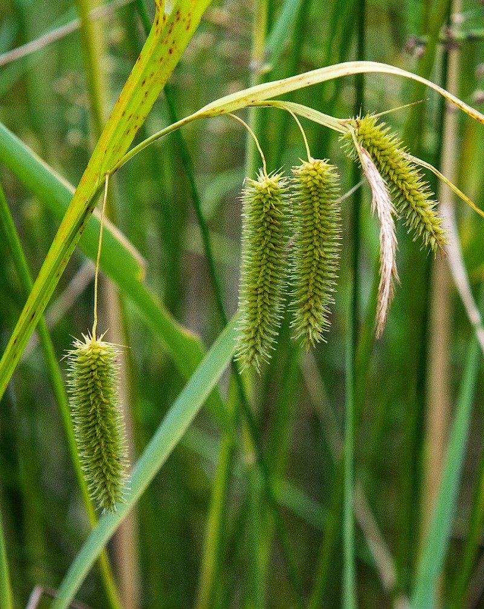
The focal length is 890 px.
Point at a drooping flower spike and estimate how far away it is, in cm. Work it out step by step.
Pixel: (98, 409)
Edges: (103, 511), (107, 173)
Apparent size = √((107 - 103)² + (511 - 173)²) = 338 px
True size ≈ 7.7 cm
Depth = focal length · true size / apparent size = 890 · 7.7 / 338 = 20.3 cm
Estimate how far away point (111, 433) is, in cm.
20.5
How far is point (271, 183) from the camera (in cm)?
19.3
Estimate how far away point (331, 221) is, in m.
0.20
